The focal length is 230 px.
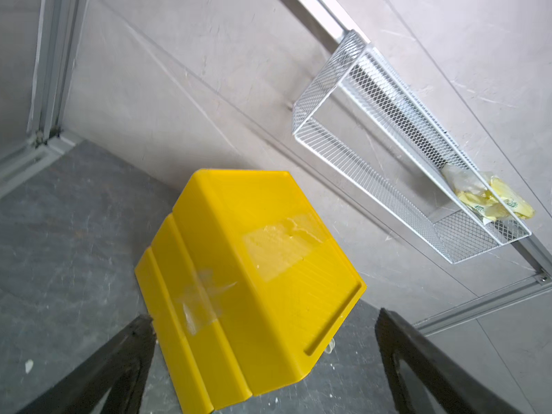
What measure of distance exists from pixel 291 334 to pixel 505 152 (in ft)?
1.751

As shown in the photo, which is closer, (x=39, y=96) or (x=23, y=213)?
(x=23, y=213)

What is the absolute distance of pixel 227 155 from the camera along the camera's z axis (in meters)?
0.471

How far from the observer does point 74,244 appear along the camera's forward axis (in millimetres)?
325

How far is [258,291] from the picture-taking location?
212 mm

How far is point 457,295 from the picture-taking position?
75.9 centimetres

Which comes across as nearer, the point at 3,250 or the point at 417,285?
the point at 3,250

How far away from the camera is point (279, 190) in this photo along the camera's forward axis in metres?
0.331

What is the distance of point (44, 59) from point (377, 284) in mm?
887

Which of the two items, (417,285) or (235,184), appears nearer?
(235,184)

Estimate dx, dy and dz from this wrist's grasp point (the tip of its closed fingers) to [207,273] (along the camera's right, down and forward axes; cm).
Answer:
(-7.0, 1.9, 15.0)

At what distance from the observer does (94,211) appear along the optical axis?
368 millimetres

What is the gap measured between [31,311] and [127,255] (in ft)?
0.391

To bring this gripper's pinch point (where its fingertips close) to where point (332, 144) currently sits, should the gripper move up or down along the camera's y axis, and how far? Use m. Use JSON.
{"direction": "up", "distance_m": 0.146}

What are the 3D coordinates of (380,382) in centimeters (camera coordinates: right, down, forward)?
(24.9, 39.1, 58.0)

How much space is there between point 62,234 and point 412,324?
102.3 centimetres

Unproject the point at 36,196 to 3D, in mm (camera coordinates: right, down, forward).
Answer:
(-354, -14, 326)

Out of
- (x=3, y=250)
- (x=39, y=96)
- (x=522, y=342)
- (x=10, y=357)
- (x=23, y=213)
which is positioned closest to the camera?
(x=10, y=357)

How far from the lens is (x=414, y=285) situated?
72.9cm

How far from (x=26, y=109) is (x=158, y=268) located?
35.3cm

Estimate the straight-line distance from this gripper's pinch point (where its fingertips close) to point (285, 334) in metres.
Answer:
0.120

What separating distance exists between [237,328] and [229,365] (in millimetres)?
41

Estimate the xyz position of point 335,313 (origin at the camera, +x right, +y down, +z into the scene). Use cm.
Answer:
(6.4, 10.7, 25.9)

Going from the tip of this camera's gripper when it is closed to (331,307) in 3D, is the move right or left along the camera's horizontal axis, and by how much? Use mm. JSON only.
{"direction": "right", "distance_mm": 63}

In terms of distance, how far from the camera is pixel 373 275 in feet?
2.305

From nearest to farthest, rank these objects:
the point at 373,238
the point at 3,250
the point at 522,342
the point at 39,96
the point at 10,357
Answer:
the point at 10,357, the point at 3,250, the point at 39,96, the point at 373,238, the point at 522,342

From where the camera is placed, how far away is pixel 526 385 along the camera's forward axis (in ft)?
2.112
